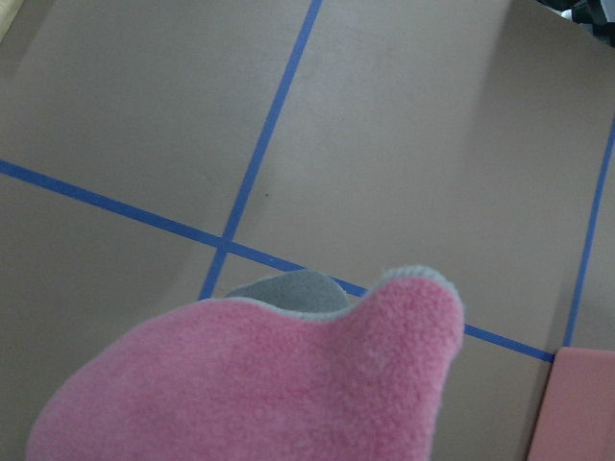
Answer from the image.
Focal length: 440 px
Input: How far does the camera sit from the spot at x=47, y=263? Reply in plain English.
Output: 35 cm from the camera.
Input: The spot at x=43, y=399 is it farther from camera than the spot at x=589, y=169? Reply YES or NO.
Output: NO
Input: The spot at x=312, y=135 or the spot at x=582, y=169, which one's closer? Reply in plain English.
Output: The spot at x=312, y=135, I think.
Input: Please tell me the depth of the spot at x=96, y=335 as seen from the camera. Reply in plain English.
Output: Looks like 36 cm.
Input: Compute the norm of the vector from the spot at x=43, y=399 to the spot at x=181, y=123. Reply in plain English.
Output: Around 25 cm.
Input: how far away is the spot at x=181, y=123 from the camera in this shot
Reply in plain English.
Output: Depth: 39 cm.
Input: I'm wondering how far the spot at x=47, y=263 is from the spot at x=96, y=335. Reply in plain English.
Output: Best guess: 7 cm.
